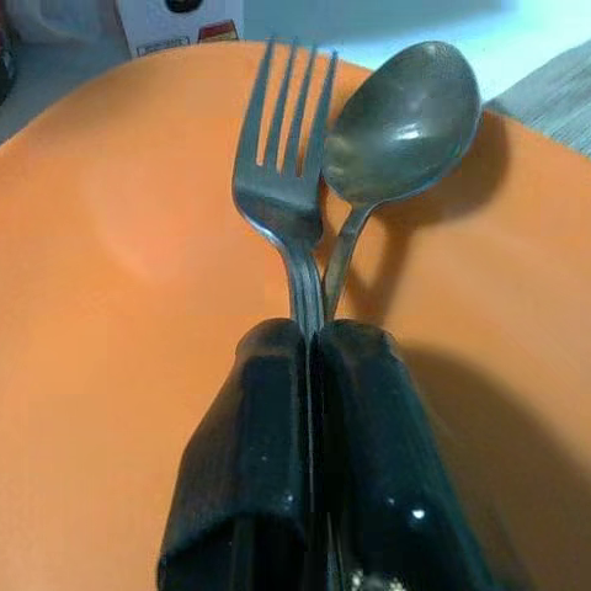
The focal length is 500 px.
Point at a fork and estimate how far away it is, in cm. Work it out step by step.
Position in the image: (277, 197)
Edges: (232, 187), (318, 191)
Size in pixels = √((318 - 232)² + (191 - 187)²) = 86 px
True size ≈ 2.3 cm
Depth = focal length × true size / size in pixels = 500 × 2.3 / 86 = 13.4 cm
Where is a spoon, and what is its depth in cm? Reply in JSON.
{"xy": [405, 128], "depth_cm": 13.7}
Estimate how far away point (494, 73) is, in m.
0.174
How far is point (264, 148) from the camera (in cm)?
13.7
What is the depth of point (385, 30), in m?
0.196
